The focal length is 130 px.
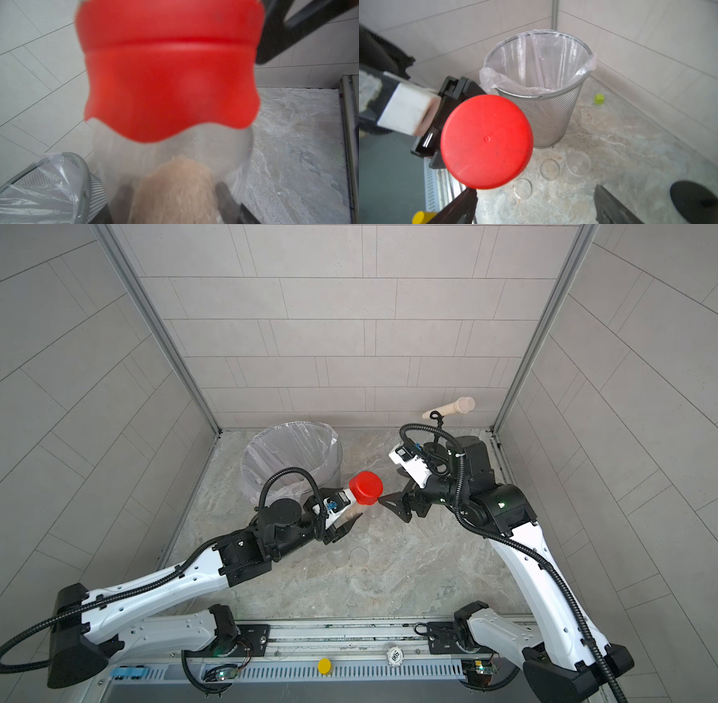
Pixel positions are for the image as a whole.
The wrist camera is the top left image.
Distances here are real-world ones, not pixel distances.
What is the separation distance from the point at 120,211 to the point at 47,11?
2.003ft

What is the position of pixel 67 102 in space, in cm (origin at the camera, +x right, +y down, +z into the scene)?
(-40.0, -5.4, 47.0)

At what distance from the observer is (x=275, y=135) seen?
0.38 m

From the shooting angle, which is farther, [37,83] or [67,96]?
[67,96]

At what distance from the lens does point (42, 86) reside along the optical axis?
414mm

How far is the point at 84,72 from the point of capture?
492 mm

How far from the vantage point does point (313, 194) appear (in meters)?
0.27

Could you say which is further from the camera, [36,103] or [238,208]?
[36,103]

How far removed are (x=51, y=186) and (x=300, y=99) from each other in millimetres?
722

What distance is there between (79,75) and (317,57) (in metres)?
0.87

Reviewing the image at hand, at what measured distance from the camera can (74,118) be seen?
1.617 feet

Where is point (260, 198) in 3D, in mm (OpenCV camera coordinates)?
(204, 180, 295)

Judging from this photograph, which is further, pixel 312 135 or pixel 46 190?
pixel 312 135

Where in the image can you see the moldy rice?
(175,189)

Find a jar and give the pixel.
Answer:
(193, 148)

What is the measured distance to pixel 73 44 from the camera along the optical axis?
45.2 centimetres

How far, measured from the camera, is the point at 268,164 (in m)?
0.34

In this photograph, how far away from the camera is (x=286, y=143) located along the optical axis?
1.168 ft

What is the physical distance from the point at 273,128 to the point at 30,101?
780 mm
